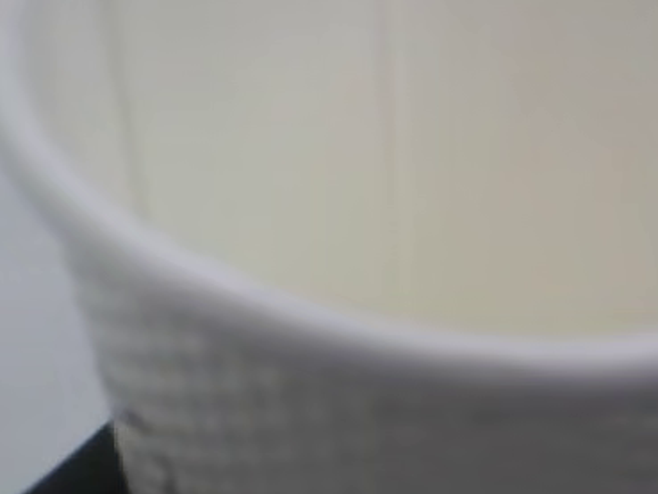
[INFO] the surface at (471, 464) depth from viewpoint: 2.4 inches
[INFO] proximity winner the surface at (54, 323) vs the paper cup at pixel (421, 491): The paper cup at pixel (421, 491)
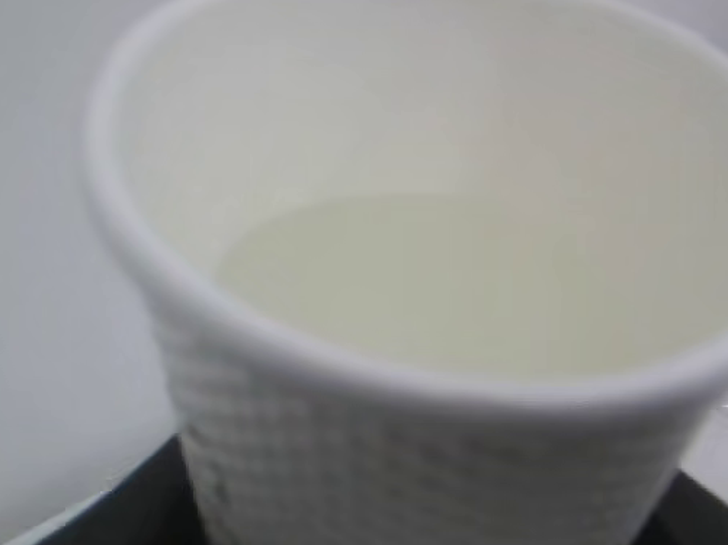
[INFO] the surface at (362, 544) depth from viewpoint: 2.7 inches
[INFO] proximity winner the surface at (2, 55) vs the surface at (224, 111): The surface at (224, 111)
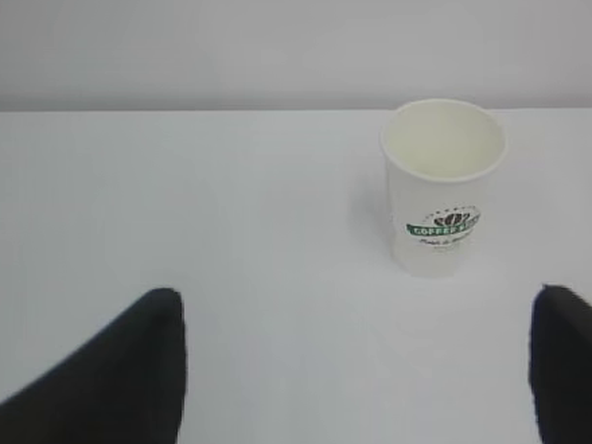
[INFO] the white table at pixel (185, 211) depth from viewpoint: 23.0 inches
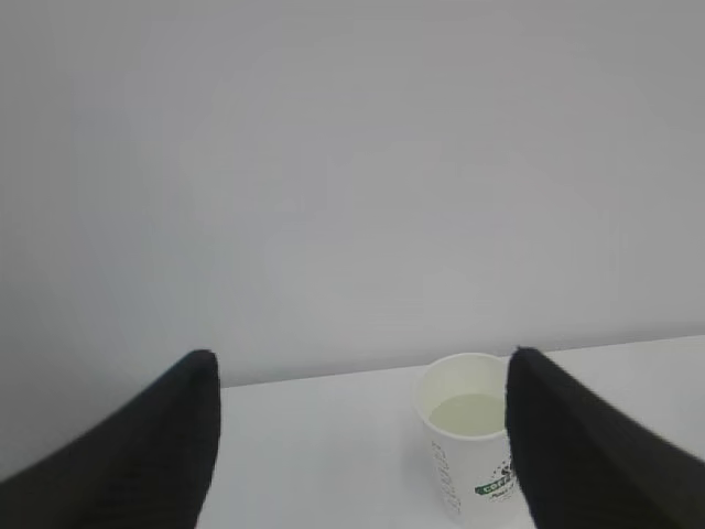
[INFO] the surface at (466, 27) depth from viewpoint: 18.3 inches
